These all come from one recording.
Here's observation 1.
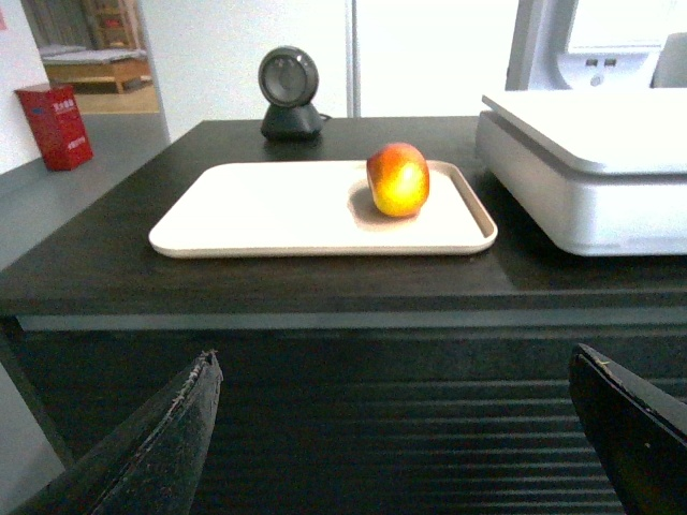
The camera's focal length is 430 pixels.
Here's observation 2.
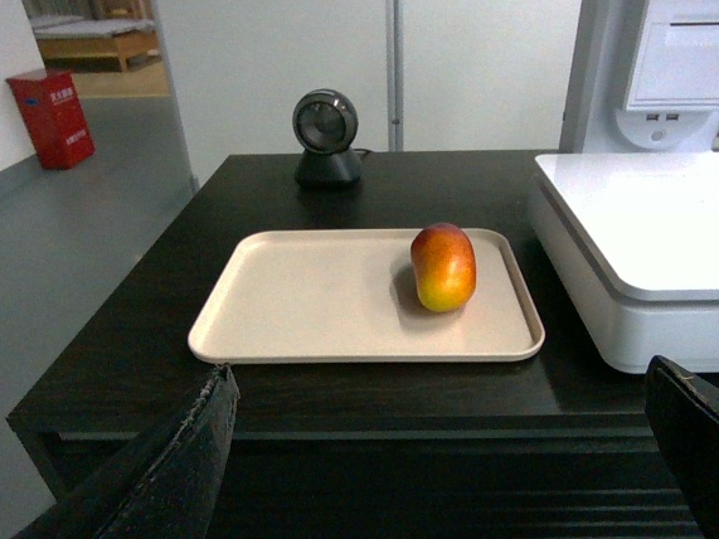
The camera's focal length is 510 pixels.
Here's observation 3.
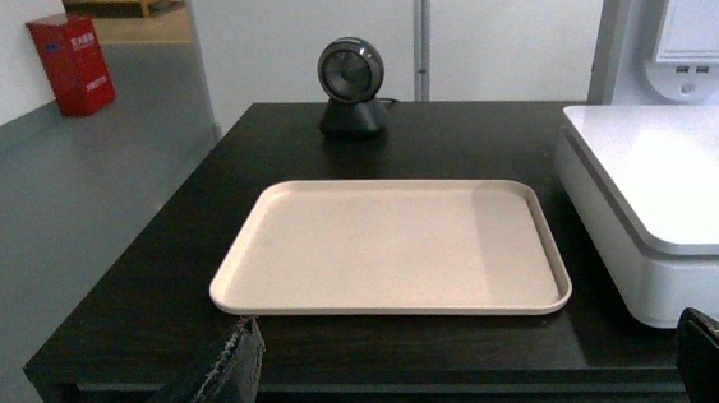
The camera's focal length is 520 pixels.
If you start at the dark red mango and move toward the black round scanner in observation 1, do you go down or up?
up

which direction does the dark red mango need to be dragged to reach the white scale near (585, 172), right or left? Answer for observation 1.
right

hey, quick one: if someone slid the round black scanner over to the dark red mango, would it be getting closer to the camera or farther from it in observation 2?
closer

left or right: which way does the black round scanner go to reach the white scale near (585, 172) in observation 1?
right

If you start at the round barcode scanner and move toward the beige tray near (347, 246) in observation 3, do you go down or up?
down

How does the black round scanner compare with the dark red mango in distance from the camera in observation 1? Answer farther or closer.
farther

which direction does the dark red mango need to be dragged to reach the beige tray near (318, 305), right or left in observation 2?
left

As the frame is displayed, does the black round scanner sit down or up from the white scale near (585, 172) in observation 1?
up

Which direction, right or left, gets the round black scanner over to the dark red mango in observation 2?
right

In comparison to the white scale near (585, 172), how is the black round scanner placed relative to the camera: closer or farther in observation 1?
farther

